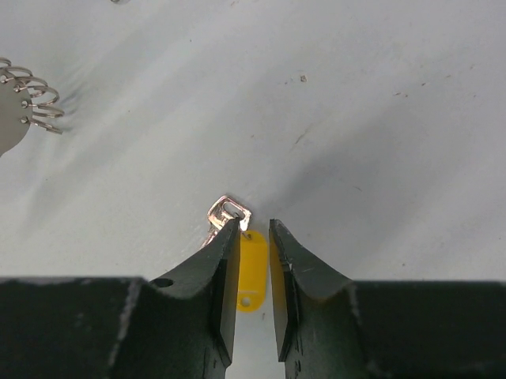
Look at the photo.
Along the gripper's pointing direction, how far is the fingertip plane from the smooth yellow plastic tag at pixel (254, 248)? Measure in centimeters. around 0.8 cm
